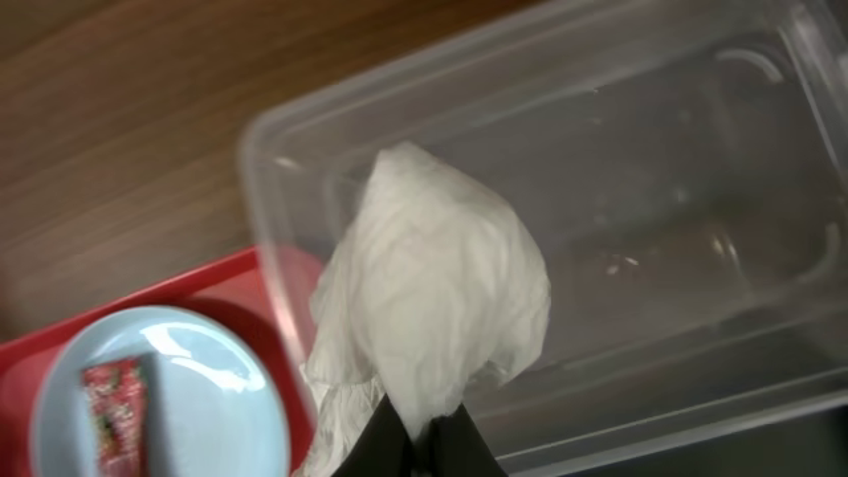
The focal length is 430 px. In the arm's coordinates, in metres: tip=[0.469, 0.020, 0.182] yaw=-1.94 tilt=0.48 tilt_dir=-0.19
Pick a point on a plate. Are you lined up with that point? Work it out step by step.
Plate: at (216, 435)
Where the gripper would land: (448, 302)
Gap right in the image ≈ -0.158 m
Gap up in the image ≈ -0.093 m
Image right, in the arm's axes = (cos(yaw), sin(yaw)) = (cos(-1.94), sin(-1.94)) = (-0.361, -0.933)
Image up, in the arm's axes = (-sin(yaw), cos(yaw)) = (0.933, -0.361)
Move = gap right × image right + gap up × image up = -0.158 × (-0.361, -0.933) + (-0.093) × (0.933, -0.361) = (-0.030, 0.181) m
Goal = tip + move = (0.469, 0.020) + (-0.030, 0.181) = (0.439, 0.201) m
Length of the move = √((-0.030)² + 0.181²) = 0.183 m
Lined up (within 0.02 m)? 0.183 ≥ 0.02, so no
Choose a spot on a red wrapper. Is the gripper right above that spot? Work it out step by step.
Red wrapper: at (115, 388)
Where the gripper would land: (448, 302)
Gap right in the image ≈ -0.230 m
Gap up in the image ≈ -0.063 m
Image right, in the arm's axes = (cos(yaw), sin(yaw)) = (cos(-1.94), sin(-1.94)) = (-0.361, -0.933)
Image up, in the arm's axes = (-sin(yaw), cos(yaw)) = (0.933, -0.361)
Move = gap right × image right + gap up × image up = -0.230 × (-0.361, -0.933) + (-0.063) × (0.933, -0.361) = (0.024, 0.237) m
Goal = tip + move = (0.469, 0.020) + (0.024, 0.237) = (0.493, 0.257) m
Length of the move = √(0.024² + 0.237²) = 0.238 m
Lined up (within 0.02 m)? 0.238 ≥ 0.02, so no
